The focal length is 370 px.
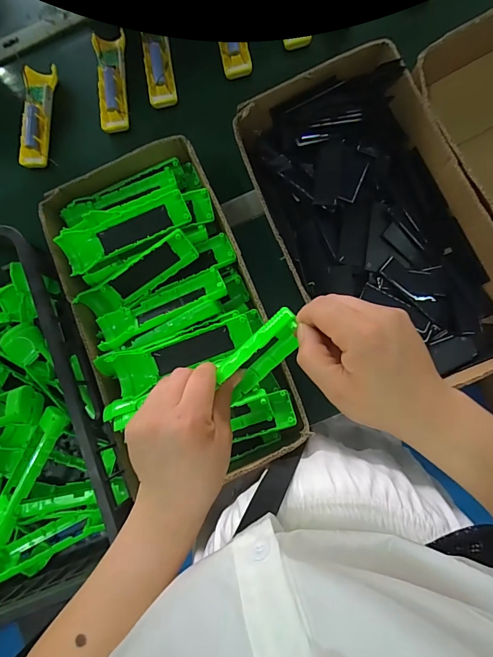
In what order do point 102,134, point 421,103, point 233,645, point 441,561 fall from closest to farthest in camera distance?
point 233,645 → point 441,561 → point 421,103 → point 102,134

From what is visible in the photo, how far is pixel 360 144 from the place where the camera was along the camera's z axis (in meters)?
0.490

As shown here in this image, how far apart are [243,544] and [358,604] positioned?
0.230 ft

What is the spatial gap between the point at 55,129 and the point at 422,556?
2.404 feet

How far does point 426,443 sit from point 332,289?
10.52 inches

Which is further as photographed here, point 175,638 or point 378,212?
point 378,212

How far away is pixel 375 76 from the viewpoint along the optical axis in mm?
476

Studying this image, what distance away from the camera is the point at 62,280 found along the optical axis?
48.2 cm

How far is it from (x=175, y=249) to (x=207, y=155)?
22.5cm

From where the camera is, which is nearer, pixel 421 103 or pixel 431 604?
pixel 431 604

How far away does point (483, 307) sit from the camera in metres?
0.457

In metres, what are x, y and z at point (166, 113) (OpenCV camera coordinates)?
(-0.131, -0.350, 0.602)

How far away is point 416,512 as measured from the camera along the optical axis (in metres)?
0.326

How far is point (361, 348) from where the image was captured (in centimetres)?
22.6

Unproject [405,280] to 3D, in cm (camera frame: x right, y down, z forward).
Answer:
(20.2, -6.1, 46.8)

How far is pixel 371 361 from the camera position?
0.224 m

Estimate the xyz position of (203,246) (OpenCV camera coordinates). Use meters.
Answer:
(-0.057, -0.109, 0.490)

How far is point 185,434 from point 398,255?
366 mm

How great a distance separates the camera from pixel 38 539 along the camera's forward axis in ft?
1.569

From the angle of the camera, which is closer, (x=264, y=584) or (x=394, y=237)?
(x=264, y=584)

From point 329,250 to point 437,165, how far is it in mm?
174

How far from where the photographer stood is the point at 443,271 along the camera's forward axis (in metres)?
0.475

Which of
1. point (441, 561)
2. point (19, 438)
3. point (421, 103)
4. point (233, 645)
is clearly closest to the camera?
point (233, 645)
